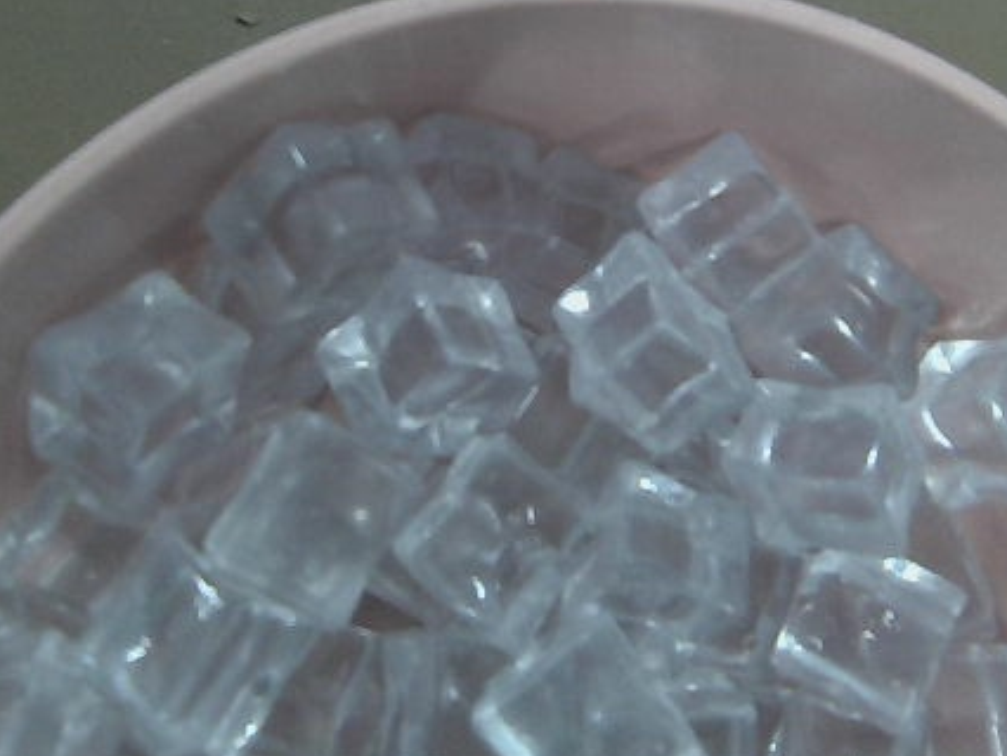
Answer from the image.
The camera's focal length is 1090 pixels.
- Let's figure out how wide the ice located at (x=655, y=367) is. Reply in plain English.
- In reality, the ice located at (x=655, y=367) is 31 mm wide.
